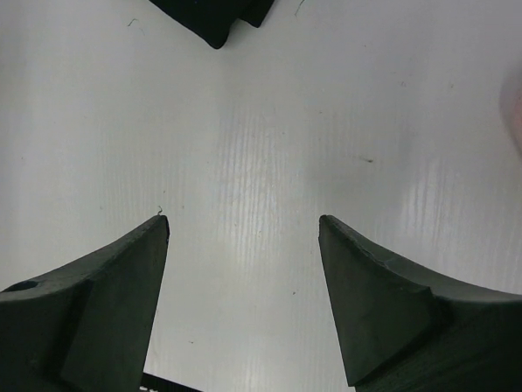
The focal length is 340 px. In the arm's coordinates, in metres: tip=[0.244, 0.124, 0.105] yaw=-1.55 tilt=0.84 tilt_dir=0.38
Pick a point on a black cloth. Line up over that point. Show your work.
Black cloth: pixel (205, 2)
Spot straight below the gripper: (294, 192)
Error right in the image ≈ -0.056 m
Error up in the image ≈ 0.127 m
Image right, in the arm's axes = (cos(yaw), sin(yaw)) = (cos(-1.55), sin(-1.55)) = (0.021, -1.000)
Image up, in the arm's axes = (-sin(yaw), cos(yaw)) = (1.000, 0.021)
Move = error right · image right + error up · image up = -0.056 · (0.021, -1.000) + 0.127 · (1.000, 0.021) = (0.126, 0.059) m
New position = tip + move = (0.244, 0.124) + (0.126, 0.059) = (0.370, 0.183) m
Length of the move = √(0.126² + 0.059²) = 0.139 m
Lined up before the move (within 0.02 m)? 0.139 ≥ 0.02, so no
